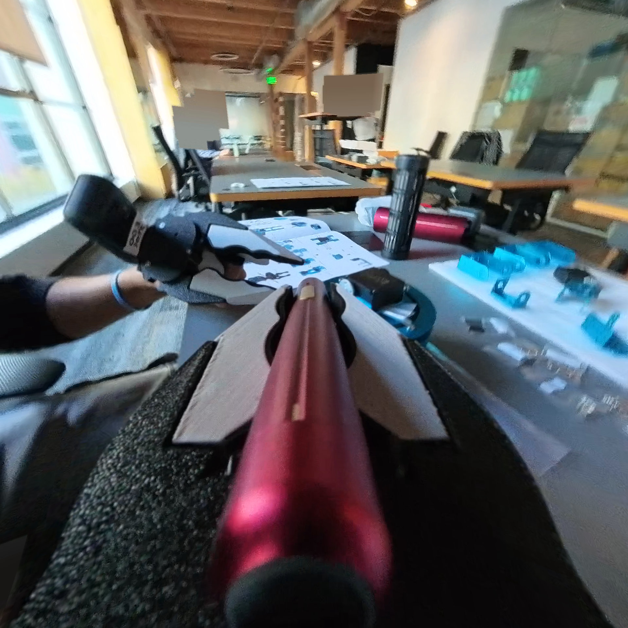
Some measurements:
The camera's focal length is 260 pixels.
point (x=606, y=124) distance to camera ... 117.4 in.
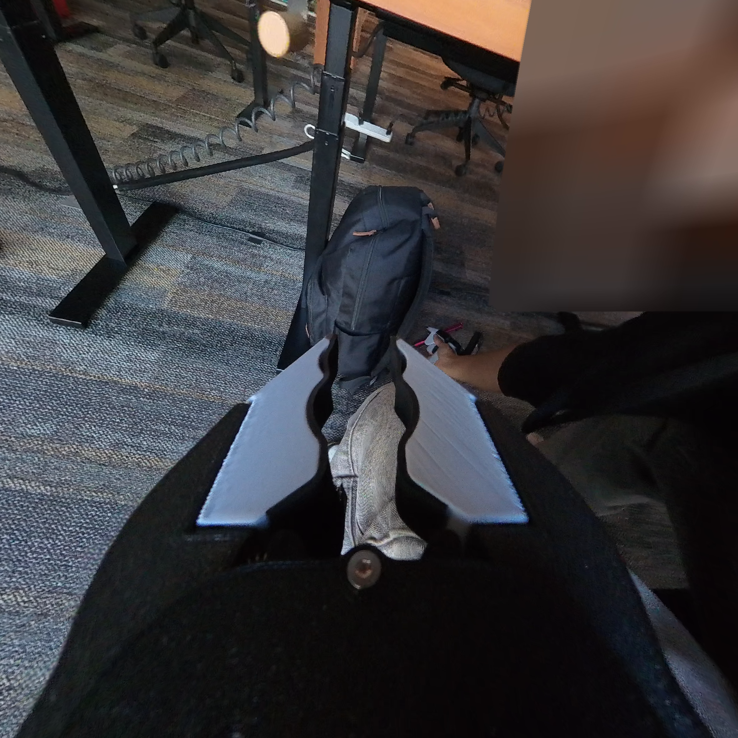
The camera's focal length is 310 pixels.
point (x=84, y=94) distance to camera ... 54.1 in.
